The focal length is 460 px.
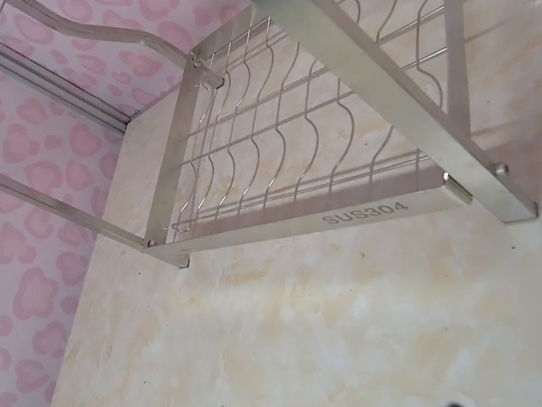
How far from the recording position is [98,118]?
932 mm

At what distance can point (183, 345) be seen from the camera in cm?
52.2

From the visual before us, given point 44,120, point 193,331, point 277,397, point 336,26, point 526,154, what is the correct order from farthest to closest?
point 44,120
point 193,331
point 277,397
point 526,154
point 336,26

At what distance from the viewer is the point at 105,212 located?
840mm

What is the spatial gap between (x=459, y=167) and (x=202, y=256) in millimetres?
353

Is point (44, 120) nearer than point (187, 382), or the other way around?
point (187, 382)

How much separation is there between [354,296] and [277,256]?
100 millimetres

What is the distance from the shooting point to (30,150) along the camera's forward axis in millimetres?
840

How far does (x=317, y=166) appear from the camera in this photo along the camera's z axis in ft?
1.537

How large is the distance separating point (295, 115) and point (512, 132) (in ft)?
0.757

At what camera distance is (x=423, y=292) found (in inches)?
13.68

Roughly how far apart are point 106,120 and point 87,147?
0.070 m

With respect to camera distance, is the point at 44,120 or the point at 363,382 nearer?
the point at 363,382

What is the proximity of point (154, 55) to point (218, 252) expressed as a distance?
0.423m

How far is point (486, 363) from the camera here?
1.000ft

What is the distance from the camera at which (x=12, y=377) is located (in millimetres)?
756

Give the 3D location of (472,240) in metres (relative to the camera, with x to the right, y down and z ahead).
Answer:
(0.133, 0.022, 0.336)

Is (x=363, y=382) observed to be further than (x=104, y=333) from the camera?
No

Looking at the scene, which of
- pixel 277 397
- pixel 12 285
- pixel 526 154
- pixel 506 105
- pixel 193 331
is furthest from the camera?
pixel 12 285

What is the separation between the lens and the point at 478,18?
39.4 centimetres

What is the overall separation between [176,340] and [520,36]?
0.436 meters

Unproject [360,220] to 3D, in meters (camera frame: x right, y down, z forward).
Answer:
(0.062, 0.011, 0.345)

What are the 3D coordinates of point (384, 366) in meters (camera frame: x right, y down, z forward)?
(0.077, 0.108, 0.349)
